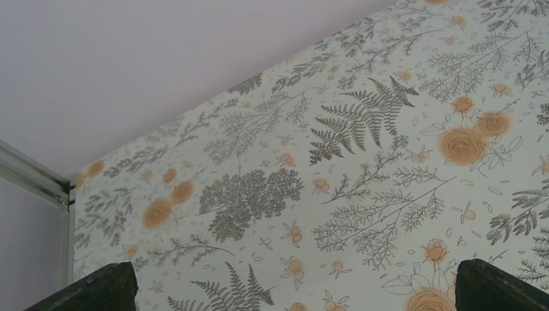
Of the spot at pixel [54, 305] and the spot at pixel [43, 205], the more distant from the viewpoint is the spot at pixel [43, 205].
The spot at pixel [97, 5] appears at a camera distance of 40.1 cm.
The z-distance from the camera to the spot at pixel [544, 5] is 41.0 cm.
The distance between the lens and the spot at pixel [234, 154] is 44.6 cm.
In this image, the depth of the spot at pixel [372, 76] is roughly 44.0 cm.
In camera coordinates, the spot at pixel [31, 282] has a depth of 43.2 cm.
